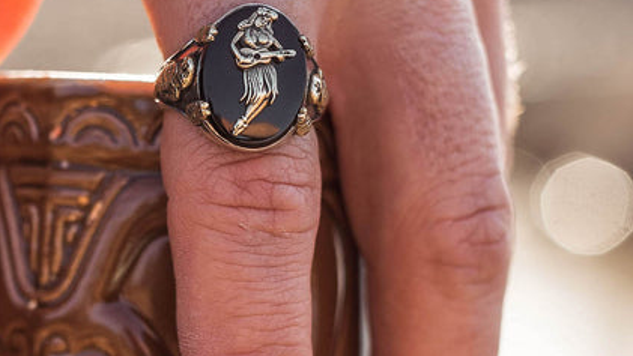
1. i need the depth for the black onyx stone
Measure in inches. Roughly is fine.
About 17 in.
